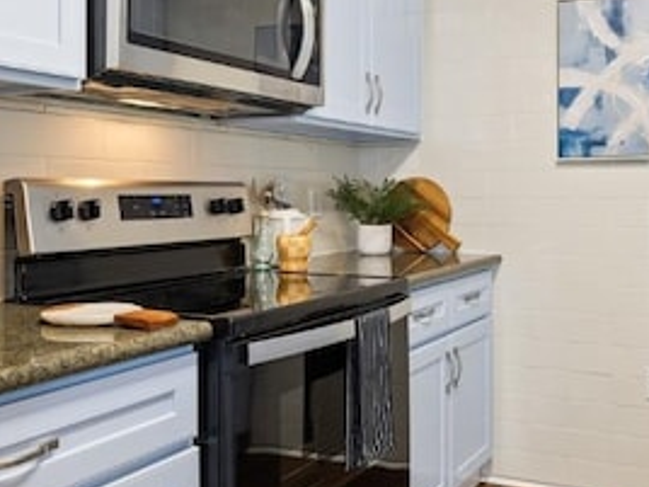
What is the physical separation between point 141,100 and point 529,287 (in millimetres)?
1652

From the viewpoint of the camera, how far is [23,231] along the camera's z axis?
6.53 ft

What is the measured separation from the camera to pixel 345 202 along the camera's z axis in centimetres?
314

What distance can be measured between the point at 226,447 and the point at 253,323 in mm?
245

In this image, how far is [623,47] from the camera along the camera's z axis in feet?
9.14

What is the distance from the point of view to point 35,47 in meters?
1.68

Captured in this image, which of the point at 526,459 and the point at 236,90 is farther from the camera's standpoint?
the point at 526,459

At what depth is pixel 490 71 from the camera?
3085mm

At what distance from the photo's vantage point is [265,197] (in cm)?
286

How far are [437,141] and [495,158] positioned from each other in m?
0.27

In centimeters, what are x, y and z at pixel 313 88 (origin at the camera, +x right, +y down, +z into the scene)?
(-3, -47, 239)

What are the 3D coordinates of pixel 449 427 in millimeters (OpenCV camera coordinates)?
(440, 633, 2742)

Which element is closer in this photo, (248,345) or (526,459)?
(248,345)

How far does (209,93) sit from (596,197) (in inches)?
61.5

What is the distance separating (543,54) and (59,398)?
2257 mm

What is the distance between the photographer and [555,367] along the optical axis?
3.03m

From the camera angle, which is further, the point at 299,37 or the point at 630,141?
the point at 630,141

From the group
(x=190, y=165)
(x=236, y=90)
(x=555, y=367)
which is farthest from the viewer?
(x=555, y=367)

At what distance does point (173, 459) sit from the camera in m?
1.60

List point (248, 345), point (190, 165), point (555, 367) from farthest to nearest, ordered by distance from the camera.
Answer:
point (555, 367), point (190, 165), point (248, 345)

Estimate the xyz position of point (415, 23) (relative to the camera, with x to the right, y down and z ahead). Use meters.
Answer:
(0.37, -0.89, 3.12)

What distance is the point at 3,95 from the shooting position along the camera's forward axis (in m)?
1.98

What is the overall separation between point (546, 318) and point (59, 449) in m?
2.09
